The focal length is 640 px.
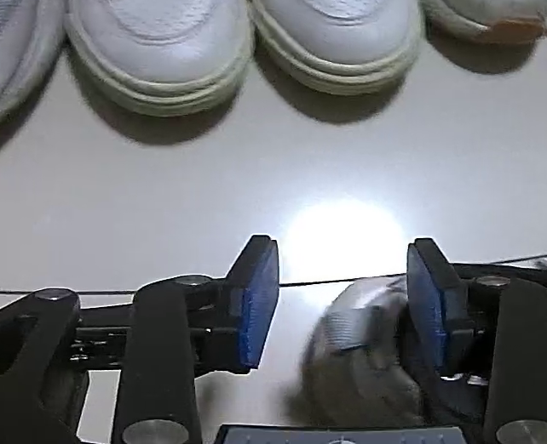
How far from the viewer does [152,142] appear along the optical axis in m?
0.263

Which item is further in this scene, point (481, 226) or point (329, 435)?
point (481, 226)

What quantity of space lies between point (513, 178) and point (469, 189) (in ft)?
0.073

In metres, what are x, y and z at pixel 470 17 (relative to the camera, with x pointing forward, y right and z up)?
(0.267, 0.089, 0.091)

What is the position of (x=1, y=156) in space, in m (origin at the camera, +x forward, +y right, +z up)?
(0.256, -0.117, 0.024)

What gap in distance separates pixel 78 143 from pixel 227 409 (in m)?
0.124

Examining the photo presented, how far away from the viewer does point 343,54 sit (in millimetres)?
250

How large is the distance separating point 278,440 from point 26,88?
223 mm

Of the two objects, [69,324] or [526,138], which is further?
[526,138]

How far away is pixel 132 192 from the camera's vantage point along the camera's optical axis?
256 millimetres

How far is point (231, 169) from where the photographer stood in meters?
0.261

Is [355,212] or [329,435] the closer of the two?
[329,435]

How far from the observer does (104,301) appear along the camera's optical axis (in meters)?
0.239

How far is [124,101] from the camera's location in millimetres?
250

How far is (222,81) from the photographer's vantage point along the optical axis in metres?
0.248

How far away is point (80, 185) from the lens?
255 mm

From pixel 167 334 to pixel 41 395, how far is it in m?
0.022
